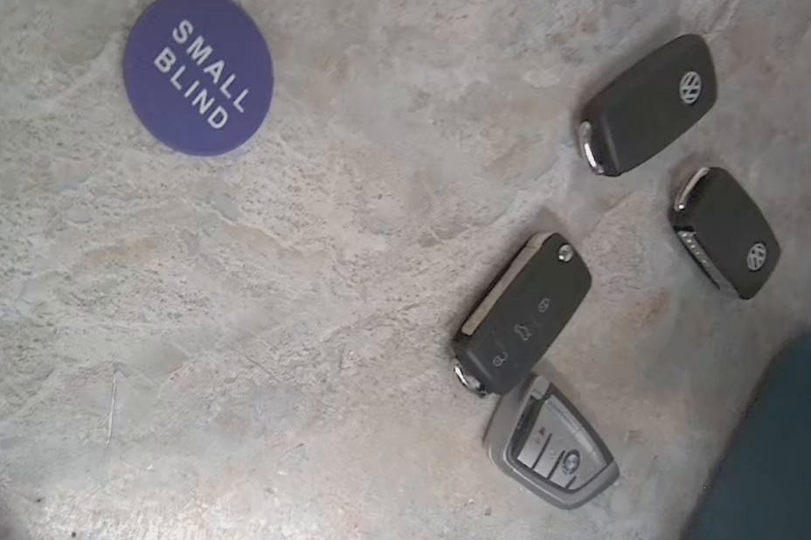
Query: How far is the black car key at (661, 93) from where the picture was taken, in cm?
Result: roughly 23.7 cm
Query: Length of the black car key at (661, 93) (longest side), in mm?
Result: roughly 69 mm
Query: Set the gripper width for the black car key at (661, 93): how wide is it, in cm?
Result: roughly 3.6 cm
